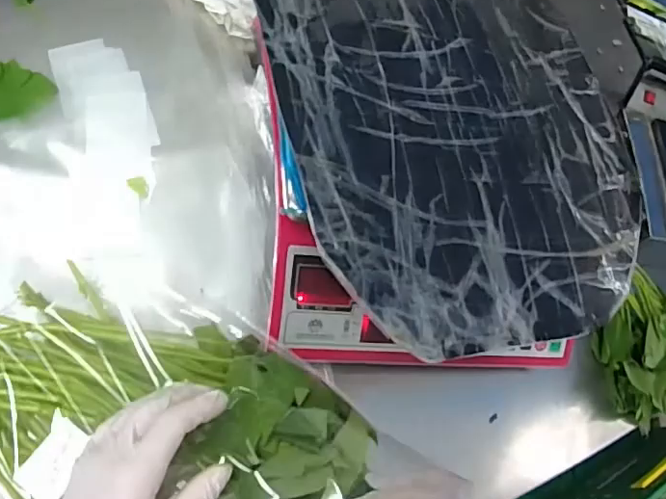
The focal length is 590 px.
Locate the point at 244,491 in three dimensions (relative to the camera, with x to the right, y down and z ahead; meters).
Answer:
(-0.045, 0.137, 0.315)

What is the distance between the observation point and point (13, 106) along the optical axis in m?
0.462

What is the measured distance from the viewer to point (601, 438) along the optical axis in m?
0.558

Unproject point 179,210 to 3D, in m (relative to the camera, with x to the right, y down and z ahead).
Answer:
(-0.122, -0.032, 0.464)

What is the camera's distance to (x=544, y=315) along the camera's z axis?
0.439 meters

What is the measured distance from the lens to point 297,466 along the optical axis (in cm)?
32.6

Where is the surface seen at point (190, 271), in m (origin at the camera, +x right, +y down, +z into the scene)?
(-0.112, 0.017, 0.454)

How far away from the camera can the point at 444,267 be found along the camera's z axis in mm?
423

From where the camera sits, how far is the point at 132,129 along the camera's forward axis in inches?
19.11

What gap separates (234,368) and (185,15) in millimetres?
374

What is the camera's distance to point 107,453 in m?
0.295

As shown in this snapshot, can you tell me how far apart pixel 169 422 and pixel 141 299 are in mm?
147

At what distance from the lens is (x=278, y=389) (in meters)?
0.360

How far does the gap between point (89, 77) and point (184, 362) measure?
28.6cm

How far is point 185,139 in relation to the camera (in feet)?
1.623
